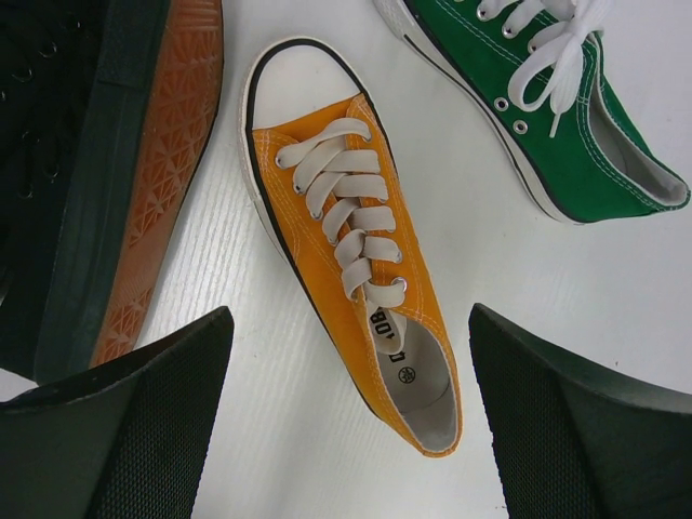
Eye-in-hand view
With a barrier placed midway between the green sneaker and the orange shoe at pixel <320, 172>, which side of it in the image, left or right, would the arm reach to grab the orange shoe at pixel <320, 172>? left
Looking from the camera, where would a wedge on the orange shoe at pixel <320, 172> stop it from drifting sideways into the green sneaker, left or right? right
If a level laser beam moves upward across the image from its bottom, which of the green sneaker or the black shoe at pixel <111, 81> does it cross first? the green sneaker
